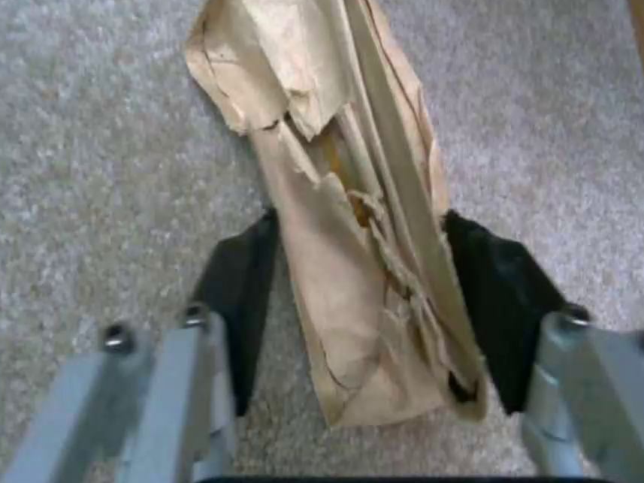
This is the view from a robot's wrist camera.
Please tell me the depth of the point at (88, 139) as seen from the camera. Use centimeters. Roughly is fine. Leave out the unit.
12
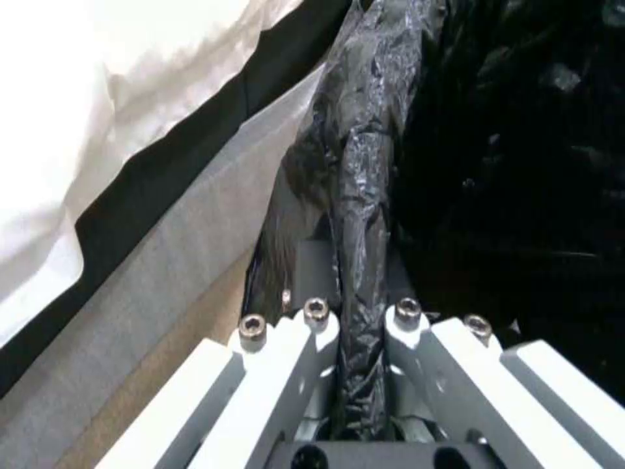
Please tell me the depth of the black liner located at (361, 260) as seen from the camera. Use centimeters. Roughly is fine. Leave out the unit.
9
